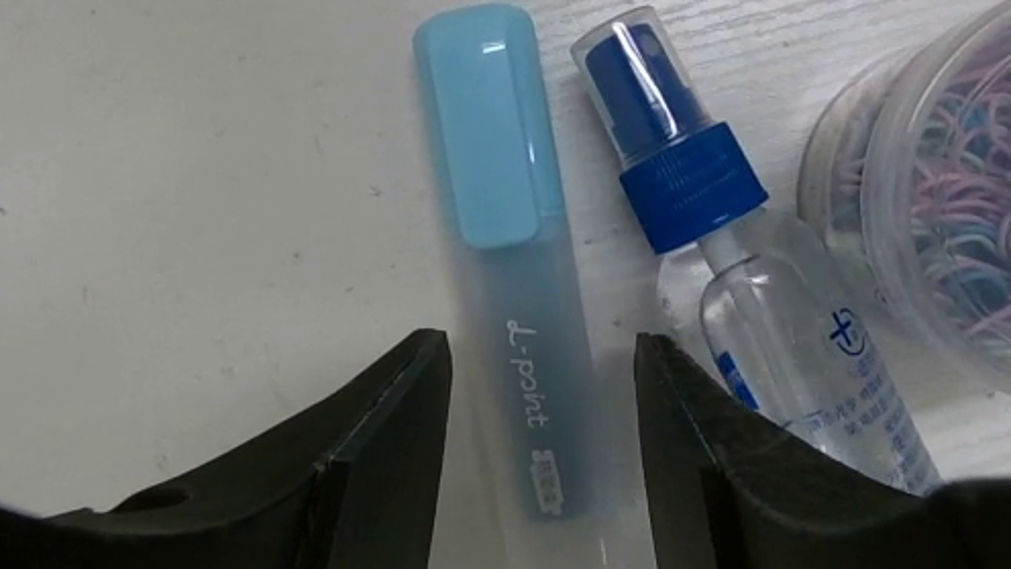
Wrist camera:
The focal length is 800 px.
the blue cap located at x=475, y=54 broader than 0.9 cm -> Yes.
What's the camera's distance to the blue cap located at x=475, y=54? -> 14.4 cm.
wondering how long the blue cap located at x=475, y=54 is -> It comes to about 4.4 cm.
